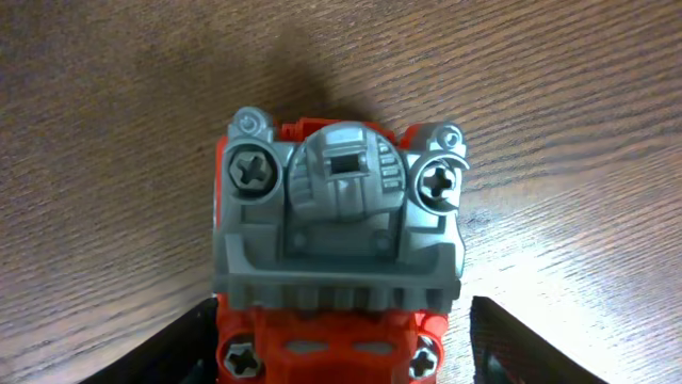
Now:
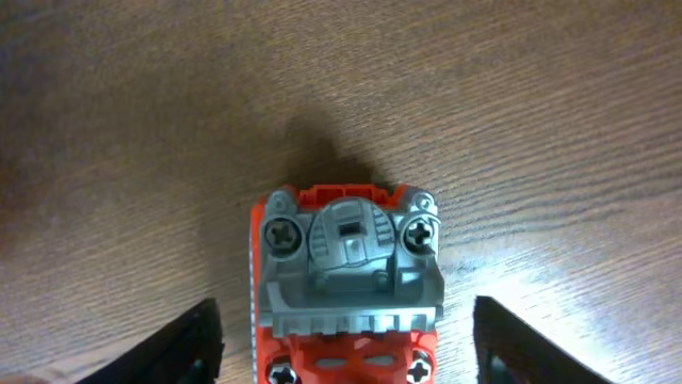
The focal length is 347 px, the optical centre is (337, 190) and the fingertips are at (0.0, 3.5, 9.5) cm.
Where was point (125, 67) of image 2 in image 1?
out of view
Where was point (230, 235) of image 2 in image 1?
[192, 187]
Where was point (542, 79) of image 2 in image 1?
out of view
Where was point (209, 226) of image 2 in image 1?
[165, 177]
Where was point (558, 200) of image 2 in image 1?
[588, 135]
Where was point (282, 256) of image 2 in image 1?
[250, 199]
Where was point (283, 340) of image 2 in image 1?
[245, 314]
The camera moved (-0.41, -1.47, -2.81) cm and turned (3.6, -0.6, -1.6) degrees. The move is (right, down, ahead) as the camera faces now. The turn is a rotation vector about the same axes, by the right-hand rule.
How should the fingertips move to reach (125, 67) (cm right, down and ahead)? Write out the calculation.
In image 1: out of view, so can't triangulate
Estimated depth ≈ 14.8 cm
Right of the camera ≈ -9.2 cm
Down from the camera ≈ -5.3 cm
From the fingertips = (right, down, depth) - fingertips = (-9.2, -5.3, 14.8) - (0.0, 3.5, 9.5) = (-9.2, -8.8, 5.3) cm
Between the fingers? no
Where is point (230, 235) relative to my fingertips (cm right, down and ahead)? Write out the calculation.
In image 1: (192, 187)
Lens distortion: small
Corrected for the turn = (192, 187) rotated by (-3.6, 0.6, 1.6) degrees = (196, 205)
Parallax in x = 196 - 230 = -34 px
Pixels from centre = 196 - 337 = -141 px
Depth = (focal length · move right - pixels from centre · move ahead) / parallax = (347 · (-0.41) - (-141) · (-2.81)) / (-34) = (-142.27 - 396.21) / (-34) = -538.48 / (-34) = 15.8 cm
Right of the camera = (x - centre x) · depth / focal length = (230 - 337) · 15.8 / 347 = -4.9 cm
Down from the camera = (y - centre y) · depth / focal length = (235 - 190) · 15.8 / 347 = 2.0 cm
From the fingertips = (right, down, depth) - fingertips = (-4.9, 2.0, 15.8) - (0.0, 3.5, 9.5) = (-4.9, -1.5, 6.3) cm
Between the fingers? no
